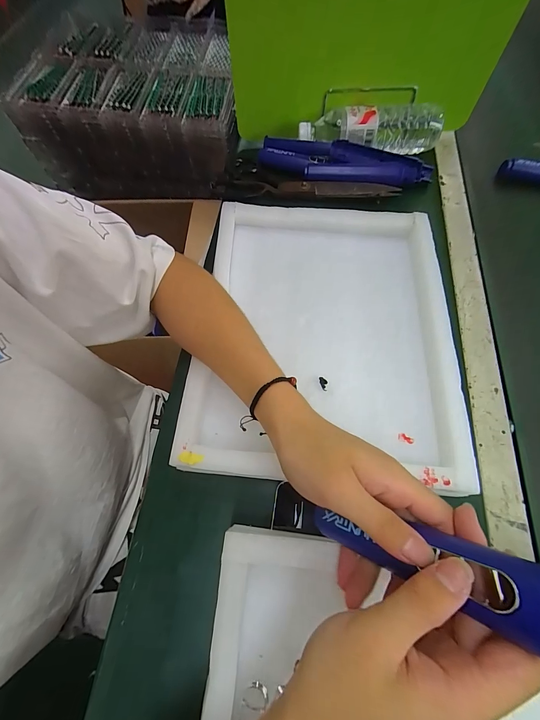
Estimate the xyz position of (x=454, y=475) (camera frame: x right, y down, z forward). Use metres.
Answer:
(0.170, 0.106, 0.278)

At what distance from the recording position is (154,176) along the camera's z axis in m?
0.843

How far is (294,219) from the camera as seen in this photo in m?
0.426

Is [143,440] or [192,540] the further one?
[143,440]

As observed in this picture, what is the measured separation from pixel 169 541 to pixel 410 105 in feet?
2.337

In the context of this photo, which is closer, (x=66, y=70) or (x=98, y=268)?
(x=98, y=268)

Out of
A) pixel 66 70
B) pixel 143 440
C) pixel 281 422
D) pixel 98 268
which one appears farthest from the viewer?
pixel 66 70

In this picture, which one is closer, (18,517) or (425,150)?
(18,517)

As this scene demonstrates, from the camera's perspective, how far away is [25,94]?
0.795 meters

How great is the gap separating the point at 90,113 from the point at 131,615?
1.025 meters

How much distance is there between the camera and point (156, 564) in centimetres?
29.7

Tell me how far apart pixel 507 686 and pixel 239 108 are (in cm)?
82.6

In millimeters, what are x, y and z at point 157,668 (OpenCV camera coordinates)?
(-98, 269, 264)

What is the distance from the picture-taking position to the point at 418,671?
0.499 feet

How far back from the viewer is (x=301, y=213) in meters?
0.424

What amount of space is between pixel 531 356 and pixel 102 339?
798 millimetres

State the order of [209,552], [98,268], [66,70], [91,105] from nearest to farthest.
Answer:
[98,268], [209,552], [91,105], [66,70]

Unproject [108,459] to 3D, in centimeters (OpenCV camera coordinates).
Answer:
(-20.6, 12.7, 38.5)

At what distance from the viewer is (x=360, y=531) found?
0.706 feet

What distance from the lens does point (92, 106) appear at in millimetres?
768

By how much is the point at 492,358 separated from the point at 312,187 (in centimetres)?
35.5

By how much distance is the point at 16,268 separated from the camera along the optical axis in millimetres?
228

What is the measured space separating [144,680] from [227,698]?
0.300 feet
